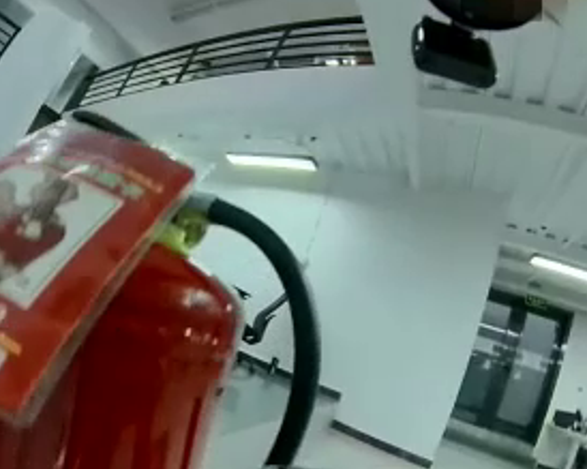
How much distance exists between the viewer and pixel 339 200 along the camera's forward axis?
358.0 cm

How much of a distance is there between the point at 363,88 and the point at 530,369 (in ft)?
13.997

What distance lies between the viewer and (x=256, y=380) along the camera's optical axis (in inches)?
108.85

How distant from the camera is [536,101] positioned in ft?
6.355

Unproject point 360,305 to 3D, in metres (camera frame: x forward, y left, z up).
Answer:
(3.073, -0.666, -0.678)

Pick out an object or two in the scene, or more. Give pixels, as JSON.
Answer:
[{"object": "red laminated tag", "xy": [9, 277]}]

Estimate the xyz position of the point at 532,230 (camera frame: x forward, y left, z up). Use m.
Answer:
(3.260, -2.697, 0.157)

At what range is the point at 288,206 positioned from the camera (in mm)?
3766

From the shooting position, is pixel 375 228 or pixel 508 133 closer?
pixel 508 133

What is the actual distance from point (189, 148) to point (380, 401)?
12.546 feet

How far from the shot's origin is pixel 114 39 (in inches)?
195.39

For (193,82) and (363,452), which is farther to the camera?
(193,82)

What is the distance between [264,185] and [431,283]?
88.05 inches

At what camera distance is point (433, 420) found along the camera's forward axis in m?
2.489

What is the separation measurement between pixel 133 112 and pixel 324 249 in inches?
110.66

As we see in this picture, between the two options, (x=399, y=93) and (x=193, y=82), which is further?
(x=193, y=82)

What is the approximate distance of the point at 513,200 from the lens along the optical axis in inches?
116.90

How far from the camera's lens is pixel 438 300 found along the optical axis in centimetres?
287.0
